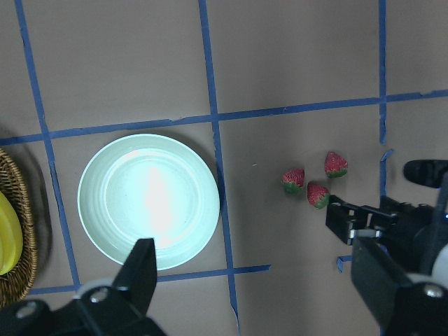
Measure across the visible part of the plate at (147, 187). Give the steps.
True span: about 19.7 cm
Edges: (78, 190), (218, 211)
Span in the image = sqrt((218 - 78)^2 + (211 - 190)^2) = 142 px
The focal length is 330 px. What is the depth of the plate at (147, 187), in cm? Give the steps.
Depth = focal length * true span / span in the image = 330 * 19.7 / 142 = 45.8 cm
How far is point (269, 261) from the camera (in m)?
0.504
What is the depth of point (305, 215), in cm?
49.2
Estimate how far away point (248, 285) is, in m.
0.511
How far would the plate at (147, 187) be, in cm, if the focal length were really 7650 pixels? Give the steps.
Depth = focal length * true span / span in the image = 7650 * 19.7 / 142 = 1061.3 cm
